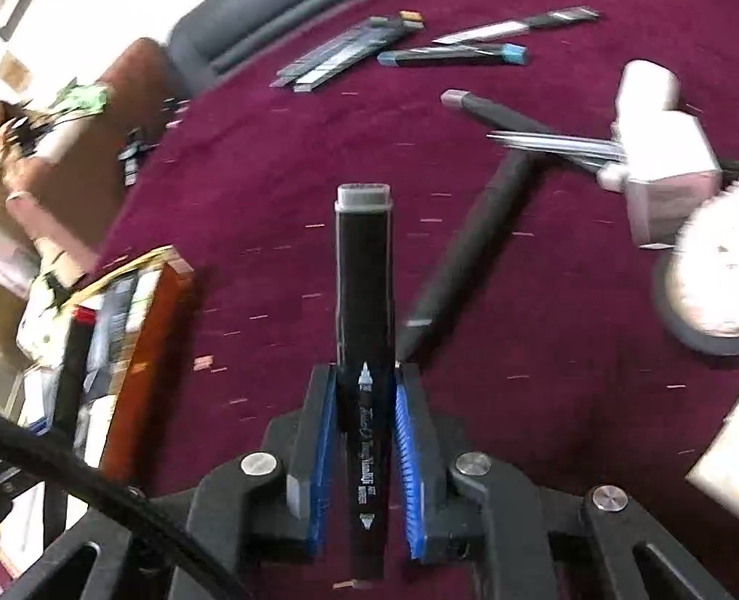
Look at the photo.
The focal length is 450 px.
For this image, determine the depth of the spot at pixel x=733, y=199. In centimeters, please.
Around 12.1 centimetres.
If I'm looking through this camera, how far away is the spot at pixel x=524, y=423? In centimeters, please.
About 17.7 centimetres.
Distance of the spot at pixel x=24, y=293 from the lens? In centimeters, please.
Around 255.6 centimetres.
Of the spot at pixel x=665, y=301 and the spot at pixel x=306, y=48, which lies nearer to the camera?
The spot at pixel x=665, y=301, I think.
